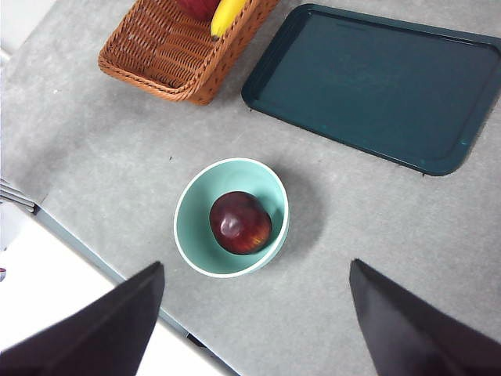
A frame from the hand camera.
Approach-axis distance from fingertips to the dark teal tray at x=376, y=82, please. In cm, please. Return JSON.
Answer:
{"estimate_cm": 30.5}
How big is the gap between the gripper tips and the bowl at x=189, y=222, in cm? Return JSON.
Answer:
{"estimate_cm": 26.7}
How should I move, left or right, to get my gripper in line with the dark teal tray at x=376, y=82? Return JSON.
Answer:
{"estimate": "right"}
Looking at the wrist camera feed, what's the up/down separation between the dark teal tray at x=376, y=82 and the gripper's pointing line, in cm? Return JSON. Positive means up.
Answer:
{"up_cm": 3.8}
